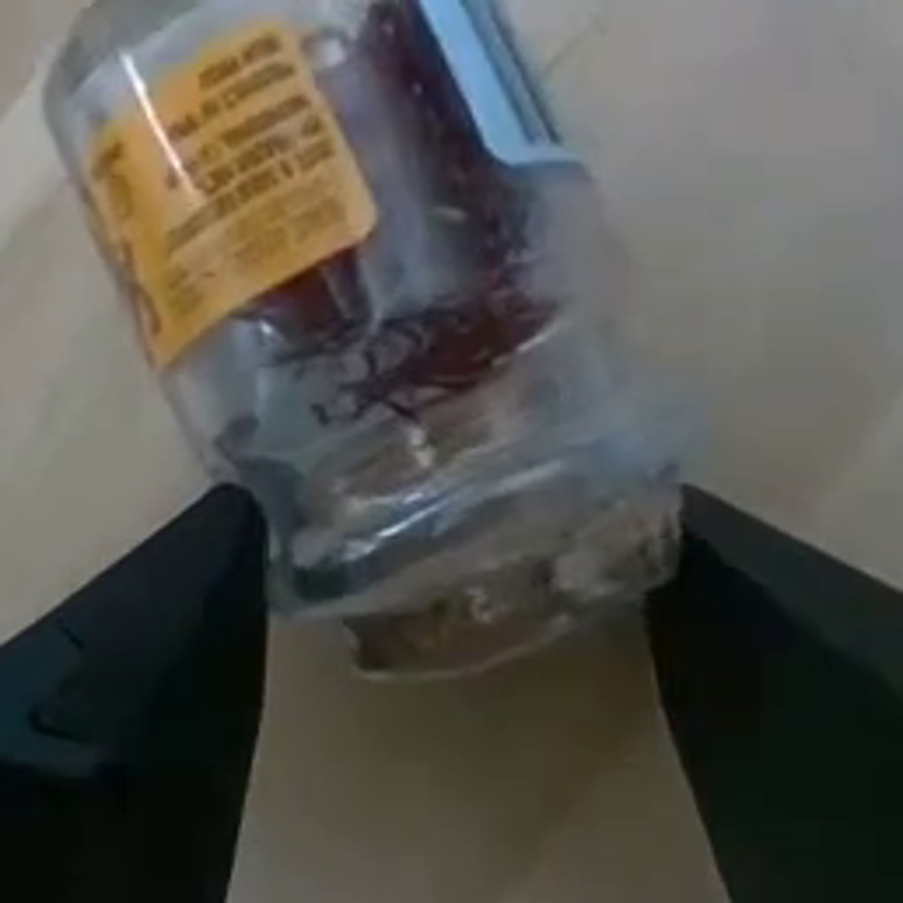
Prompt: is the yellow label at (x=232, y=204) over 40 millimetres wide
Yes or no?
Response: No

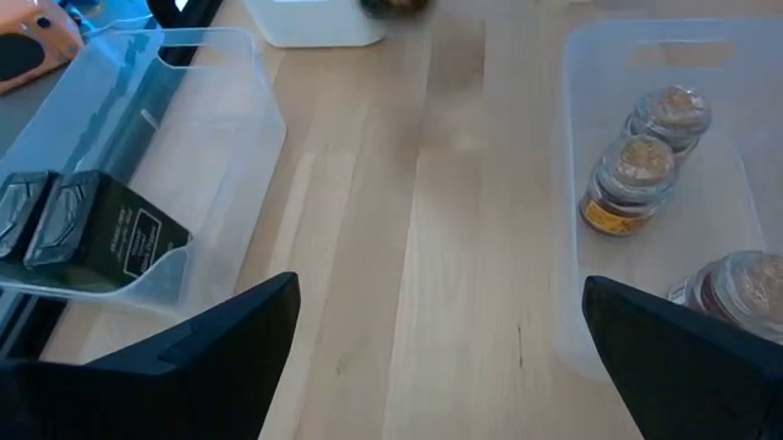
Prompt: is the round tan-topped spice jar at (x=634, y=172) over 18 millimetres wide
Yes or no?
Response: Yes

